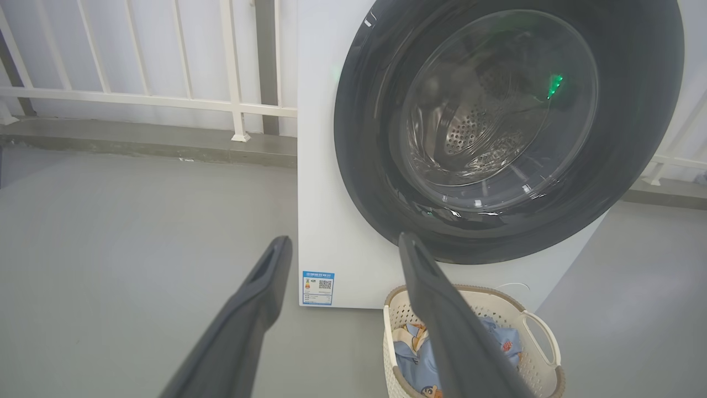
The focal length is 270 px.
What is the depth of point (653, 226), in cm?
110.1
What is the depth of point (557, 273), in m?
0.568
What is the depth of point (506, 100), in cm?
41.7
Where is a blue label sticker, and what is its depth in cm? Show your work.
Location: (317, 281)
Edge pixels: (302, 287), (332, 289)
Apparent size = sqrt((332 - 302)^2 + (289 - 287)^2) = 30 px
Real size ≈ 6.0 cm
Distance from the camera = focal length * real size / apparent size = 270 * 6.0 / 30 = 54.0 cm
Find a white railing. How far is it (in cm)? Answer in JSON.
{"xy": [236, 106], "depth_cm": 109.9}
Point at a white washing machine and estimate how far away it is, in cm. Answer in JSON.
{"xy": [487, 105], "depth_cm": 42.4}
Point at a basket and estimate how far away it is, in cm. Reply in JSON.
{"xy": [492, 303], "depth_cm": 54.1}
